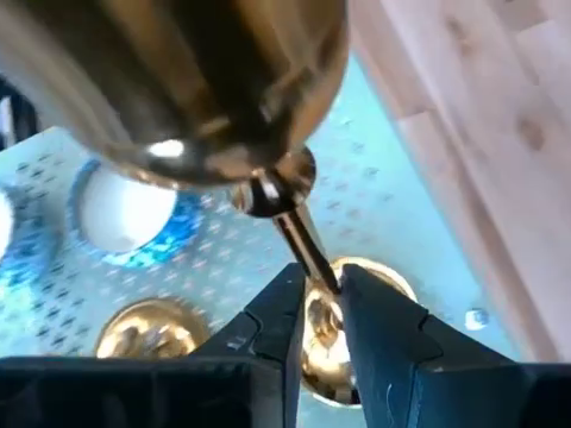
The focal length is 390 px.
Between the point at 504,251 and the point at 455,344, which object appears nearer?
the point at 455,344

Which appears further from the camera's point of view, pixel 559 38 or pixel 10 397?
pixel 559 38

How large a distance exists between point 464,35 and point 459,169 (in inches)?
5.25

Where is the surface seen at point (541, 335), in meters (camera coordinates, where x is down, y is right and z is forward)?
(0.095, 0.199, 0.291)

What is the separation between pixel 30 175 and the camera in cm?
23.4

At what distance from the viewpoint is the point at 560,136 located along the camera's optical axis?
0.321 meters

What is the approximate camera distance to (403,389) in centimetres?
6.4

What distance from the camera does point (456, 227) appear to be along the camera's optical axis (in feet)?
1.057

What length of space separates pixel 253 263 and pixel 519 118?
11.05 inches

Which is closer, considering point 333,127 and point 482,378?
point 482,378

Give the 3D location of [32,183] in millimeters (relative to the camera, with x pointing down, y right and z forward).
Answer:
(-18, -150, 231)

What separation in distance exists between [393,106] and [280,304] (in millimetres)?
323

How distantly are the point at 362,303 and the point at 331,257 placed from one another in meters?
0.105

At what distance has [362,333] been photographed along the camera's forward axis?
8.6cm

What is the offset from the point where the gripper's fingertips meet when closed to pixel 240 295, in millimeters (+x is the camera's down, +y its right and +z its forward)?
(21, -35, 84)

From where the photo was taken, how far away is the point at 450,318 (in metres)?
0.172

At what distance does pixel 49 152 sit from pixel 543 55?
15.83 inches

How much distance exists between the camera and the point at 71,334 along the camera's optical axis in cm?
20.8

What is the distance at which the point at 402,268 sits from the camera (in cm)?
18.1

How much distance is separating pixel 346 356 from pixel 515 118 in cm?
27.7

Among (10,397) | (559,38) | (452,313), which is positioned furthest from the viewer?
(559,38)

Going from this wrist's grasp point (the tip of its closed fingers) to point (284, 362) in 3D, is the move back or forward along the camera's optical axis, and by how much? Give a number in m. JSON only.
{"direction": "back", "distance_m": 0.053}

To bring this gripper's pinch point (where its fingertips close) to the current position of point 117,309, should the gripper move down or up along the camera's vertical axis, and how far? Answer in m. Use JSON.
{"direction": "down", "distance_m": 0.031}

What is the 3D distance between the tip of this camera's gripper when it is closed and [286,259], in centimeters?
8.4

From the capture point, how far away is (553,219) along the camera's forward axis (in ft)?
1.009

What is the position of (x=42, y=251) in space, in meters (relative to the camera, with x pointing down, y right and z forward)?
(0.021, -0.136, 0.217)

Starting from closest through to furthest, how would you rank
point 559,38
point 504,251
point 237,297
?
point 237,297
point 504,251
point 559,38
